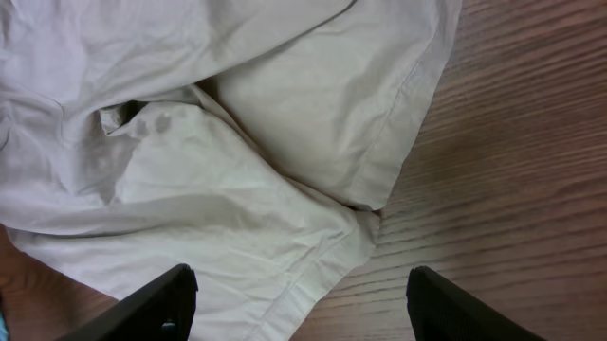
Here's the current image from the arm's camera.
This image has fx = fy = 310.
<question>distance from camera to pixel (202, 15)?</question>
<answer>221 mm</answer>
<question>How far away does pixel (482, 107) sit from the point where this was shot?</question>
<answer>202 mm</answer>
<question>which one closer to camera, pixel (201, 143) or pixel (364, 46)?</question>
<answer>pixel (364, 46)</answer>
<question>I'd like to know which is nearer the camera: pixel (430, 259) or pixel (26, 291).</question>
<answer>pixel (430, 259)</answer>
